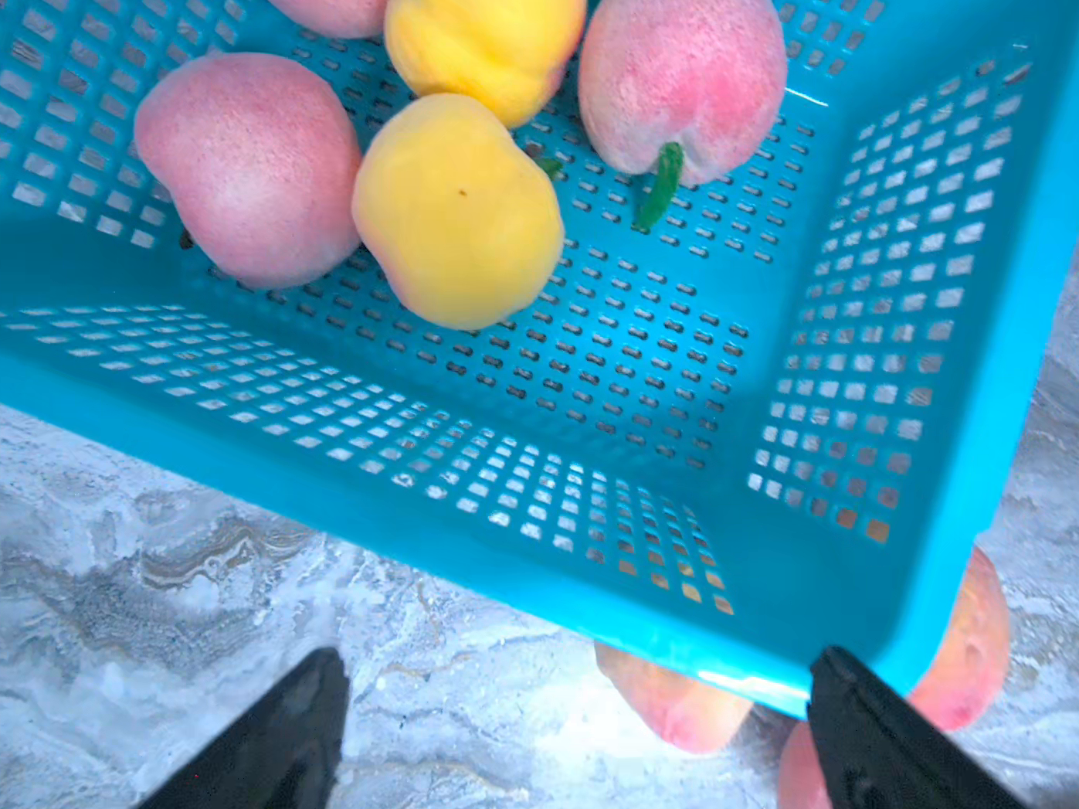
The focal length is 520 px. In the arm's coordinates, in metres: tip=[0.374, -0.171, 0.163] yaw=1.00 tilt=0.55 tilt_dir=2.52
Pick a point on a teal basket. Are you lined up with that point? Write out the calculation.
Teal basket: at (414, 446)
Where the gripper would land: (577, 597)
Error right in the image: about -0.057 m
Error up in the image: about 0.038 m
Image right, in the arm's axes = (cos(yaw), sin(yaw)) = (cos(1.00), sin(1.00)) = (0.540, 0.841)
Image up, in the arm's axes = (-sin(yaw), cos(yaw)) = (-0.841, 0.540)
Move = error right * image right + error up * image up = -0.057 * (0.540, 0.841) + 0.038 * (-0.841, 0.540) = (-0.063, -0.027) m
Goal = tip + move = (0.374, -0.171) + (-0.063, -0.027) = (0.311, -0.198) m
Length of the move = sqrt((-0.063)^2 + (-0.027)^2) = 0.069 m
Lined up (within 0.02 m)? 0.069 >= 0.02, so no
